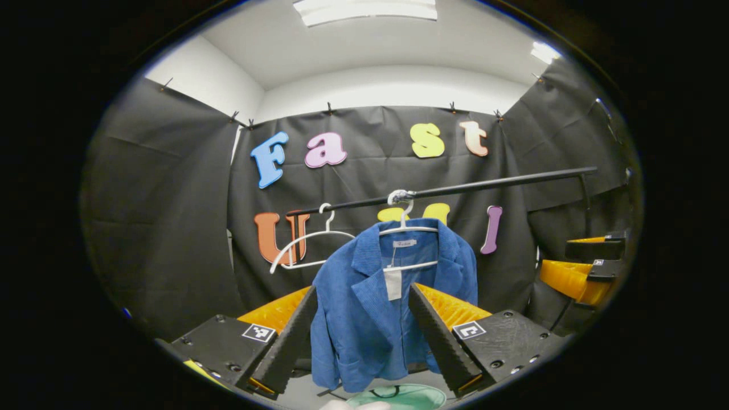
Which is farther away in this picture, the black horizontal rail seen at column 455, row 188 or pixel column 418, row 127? Pixel column 418, row 127, by depth.
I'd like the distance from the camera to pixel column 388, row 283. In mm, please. The depth is 340 millimetres.
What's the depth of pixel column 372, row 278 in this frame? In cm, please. I'd estimate 30.6 centimetres.
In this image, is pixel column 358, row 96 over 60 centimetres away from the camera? yes
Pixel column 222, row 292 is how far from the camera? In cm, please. Depth: 54.2 centimetres.
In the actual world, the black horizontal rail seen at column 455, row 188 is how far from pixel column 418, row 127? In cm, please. It comes to 70.0 centimetres.
